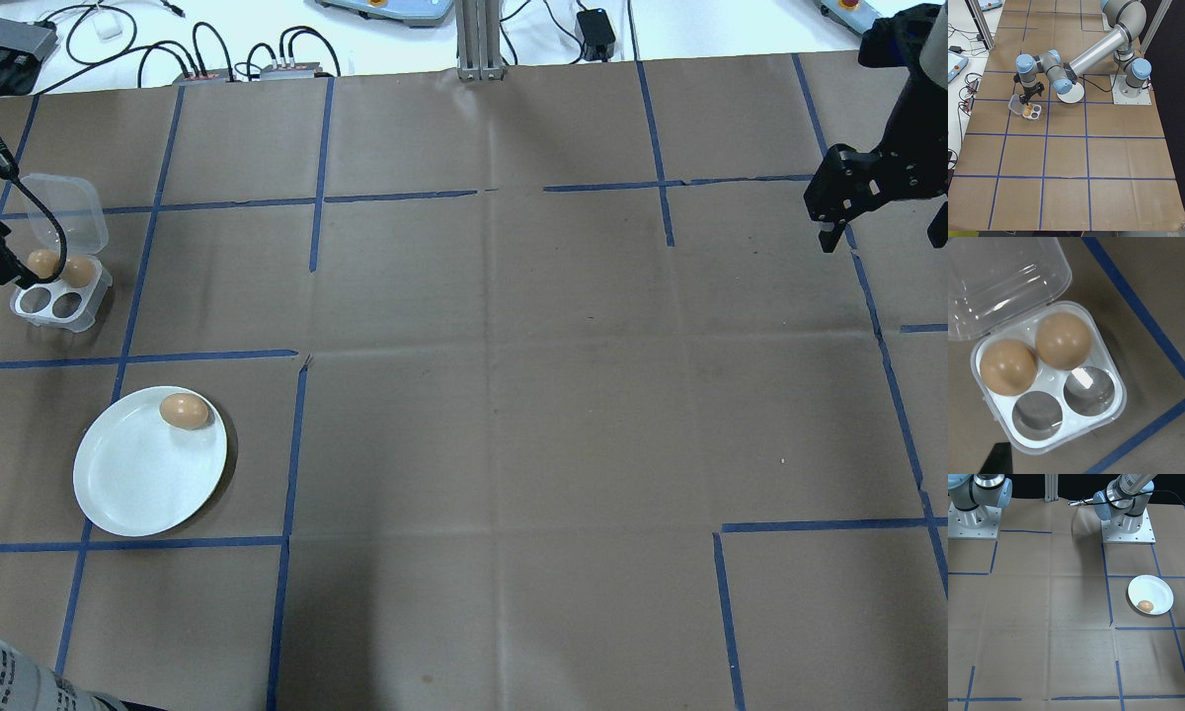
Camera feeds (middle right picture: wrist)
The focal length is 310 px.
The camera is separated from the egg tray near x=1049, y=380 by 9.5 in.
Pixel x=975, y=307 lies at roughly 10.6 in from the camera.
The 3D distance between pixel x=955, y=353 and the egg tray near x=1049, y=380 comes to 3.7 in.
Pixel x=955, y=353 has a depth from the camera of 10.9 in.
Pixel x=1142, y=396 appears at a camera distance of 10.9 in.
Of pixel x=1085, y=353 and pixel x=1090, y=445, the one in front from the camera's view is pixel x=1085, y=353.
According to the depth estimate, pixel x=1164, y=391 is 10.9 in from the camera.
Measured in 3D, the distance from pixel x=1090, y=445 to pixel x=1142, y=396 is 2.6 in.
